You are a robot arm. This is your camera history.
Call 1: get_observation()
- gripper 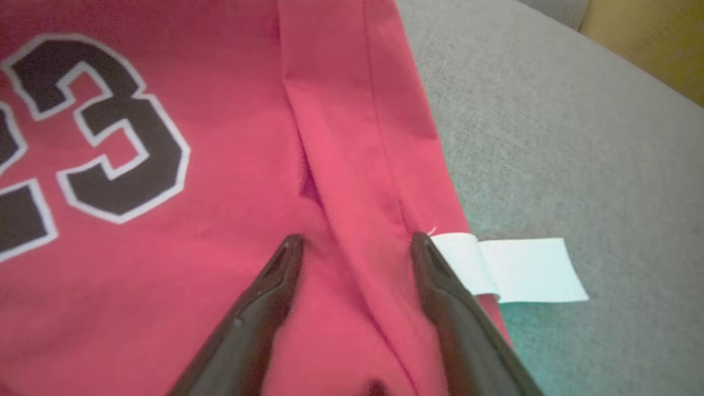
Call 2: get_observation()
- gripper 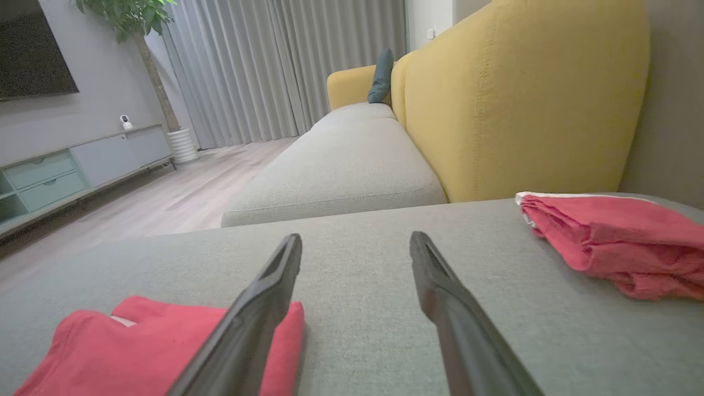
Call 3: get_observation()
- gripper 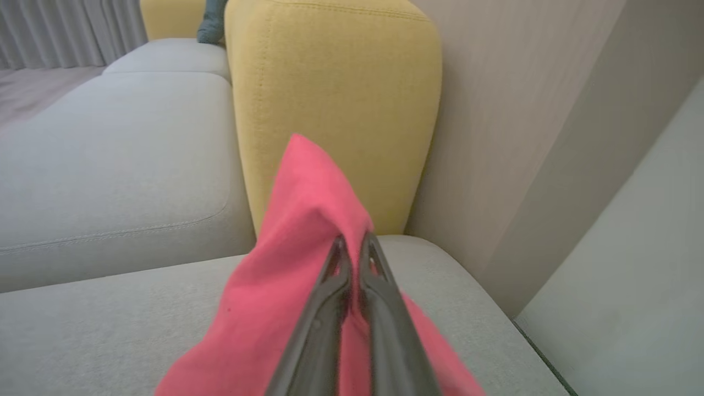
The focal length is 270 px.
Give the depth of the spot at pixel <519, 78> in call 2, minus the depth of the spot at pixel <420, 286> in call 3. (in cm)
7.6 centimeters
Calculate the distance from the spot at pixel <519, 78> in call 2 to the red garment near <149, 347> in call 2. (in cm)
58.4 centimeters
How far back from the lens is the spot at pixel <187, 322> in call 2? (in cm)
22.8 centimeters
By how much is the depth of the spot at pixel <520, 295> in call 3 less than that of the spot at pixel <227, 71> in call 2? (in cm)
293.4 centimeters
